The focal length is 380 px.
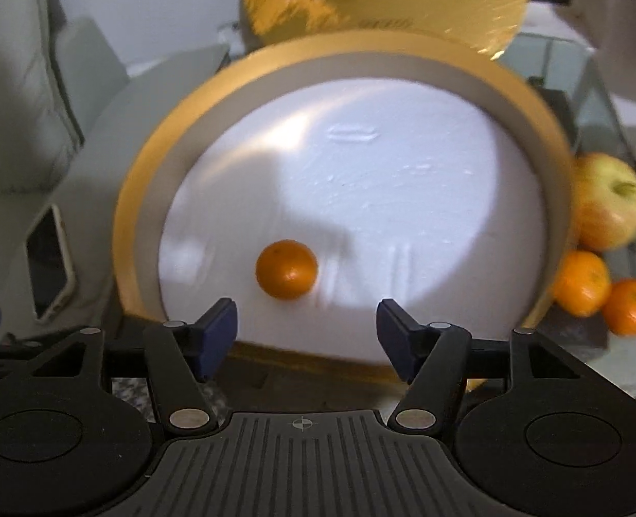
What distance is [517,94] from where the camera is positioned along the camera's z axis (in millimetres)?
274

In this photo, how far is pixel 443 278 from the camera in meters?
0.268

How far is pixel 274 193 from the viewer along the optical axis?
1.173 feet

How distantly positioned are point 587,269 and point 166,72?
2.153ft

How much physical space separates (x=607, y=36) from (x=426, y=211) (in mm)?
438

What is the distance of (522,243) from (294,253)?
0.171 meters

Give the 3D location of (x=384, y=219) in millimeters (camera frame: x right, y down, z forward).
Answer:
(54, -32, 309)

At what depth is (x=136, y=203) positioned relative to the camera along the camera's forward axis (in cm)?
33.7

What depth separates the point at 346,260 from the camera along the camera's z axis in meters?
0.298

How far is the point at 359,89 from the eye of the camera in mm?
391

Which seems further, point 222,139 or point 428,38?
point 222,139

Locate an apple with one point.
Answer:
(610, 200)

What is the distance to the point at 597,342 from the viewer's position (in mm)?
260

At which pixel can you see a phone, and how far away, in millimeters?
(50, 262), 409 millimeters

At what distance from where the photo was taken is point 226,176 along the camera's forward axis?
0.386 m

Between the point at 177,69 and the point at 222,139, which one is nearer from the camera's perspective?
the point at 222,139

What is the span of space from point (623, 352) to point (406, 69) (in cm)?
35.3

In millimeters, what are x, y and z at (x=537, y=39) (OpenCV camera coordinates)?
(335, -320, 437)

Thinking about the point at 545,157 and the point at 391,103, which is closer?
the point at 545,157

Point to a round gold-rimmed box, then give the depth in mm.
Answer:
(139, 184), 342 mm
